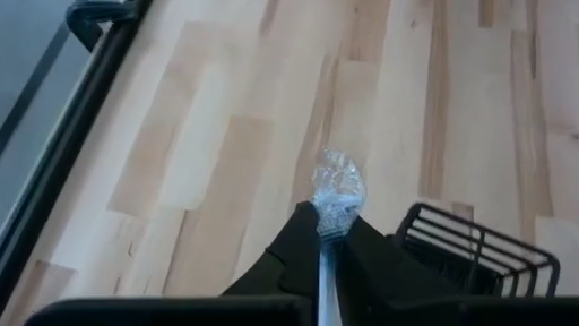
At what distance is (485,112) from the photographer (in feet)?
1.048

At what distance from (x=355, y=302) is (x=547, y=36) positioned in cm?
37.6

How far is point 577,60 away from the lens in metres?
0.322

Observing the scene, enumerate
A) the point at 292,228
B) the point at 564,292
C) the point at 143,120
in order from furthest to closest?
the point at 143,120
the point at 564,292
the point at 292,228

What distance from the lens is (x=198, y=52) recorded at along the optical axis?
385 mm

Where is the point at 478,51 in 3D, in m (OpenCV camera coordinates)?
(0.179, -0.105, 0.341)

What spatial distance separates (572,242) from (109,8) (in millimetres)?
476

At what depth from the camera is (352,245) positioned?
7.9 centimetres

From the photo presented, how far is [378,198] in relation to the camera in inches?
11.94

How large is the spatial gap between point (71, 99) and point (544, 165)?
0.439m

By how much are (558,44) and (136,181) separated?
408mm

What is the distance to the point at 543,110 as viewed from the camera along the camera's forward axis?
0.312 meters

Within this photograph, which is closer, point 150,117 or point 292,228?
point 292,228

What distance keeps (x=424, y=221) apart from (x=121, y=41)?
35.2 cm

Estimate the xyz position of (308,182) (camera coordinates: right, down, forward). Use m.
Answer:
(0.016, 0.017, 0.316)

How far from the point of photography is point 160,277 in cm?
30.3

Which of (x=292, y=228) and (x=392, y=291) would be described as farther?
(x=292, y=228)

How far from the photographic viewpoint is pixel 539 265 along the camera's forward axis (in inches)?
10.45

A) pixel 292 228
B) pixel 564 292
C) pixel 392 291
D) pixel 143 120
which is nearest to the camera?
pixel 392 291

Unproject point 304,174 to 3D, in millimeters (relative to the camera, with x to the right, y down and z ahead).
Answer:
(13, 10, 320)

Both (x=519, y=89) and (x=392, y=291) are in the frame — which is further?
(x=519, y=89)

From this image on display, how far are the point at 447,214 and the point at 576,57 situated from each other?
0.653ft

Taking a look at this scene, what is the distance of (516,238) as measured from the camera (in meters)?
0.280
